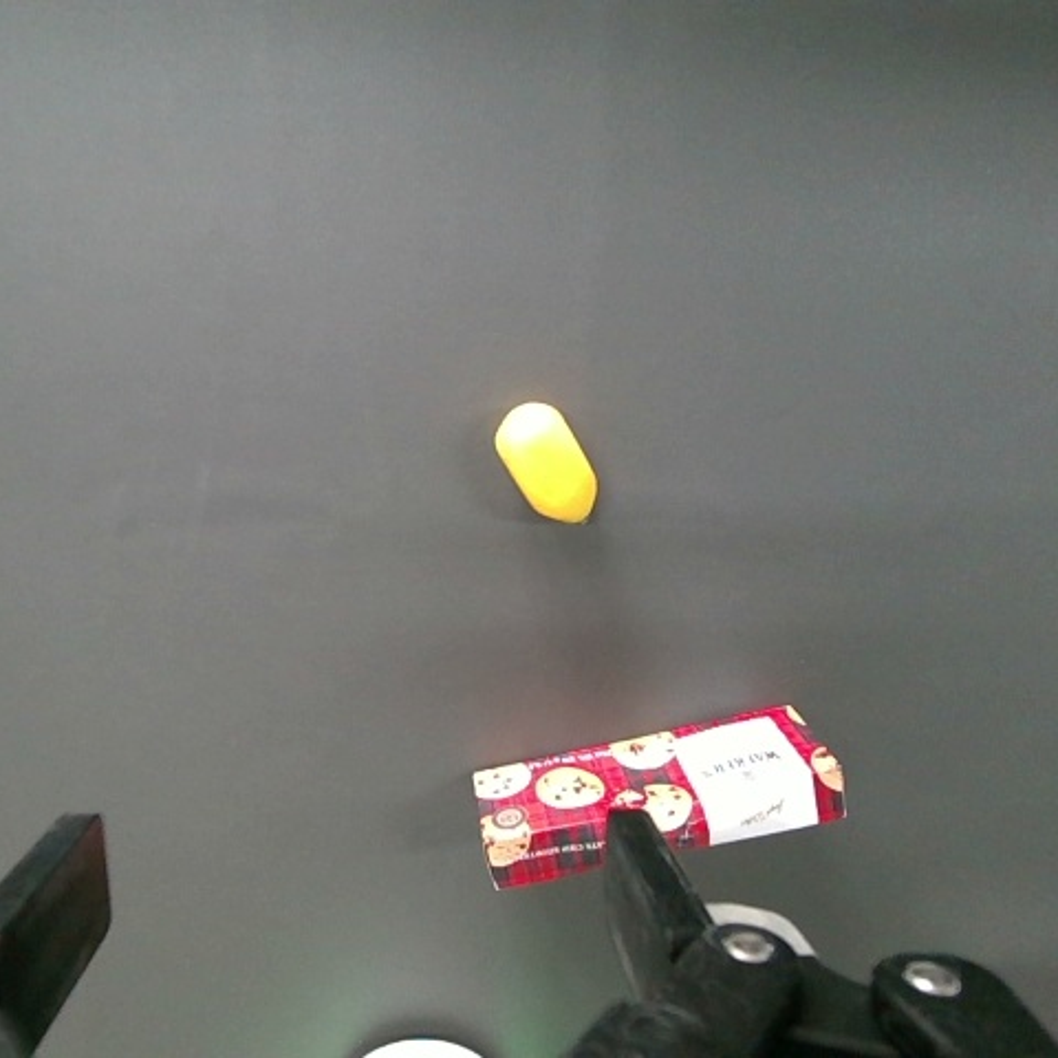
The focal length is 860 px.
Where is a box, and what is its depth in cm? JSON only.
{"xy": [746, 776], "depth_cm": 56.0}
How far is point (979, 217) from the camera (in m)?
0.55
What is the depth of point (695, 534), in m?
0.60
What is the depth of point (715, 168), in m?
0.54
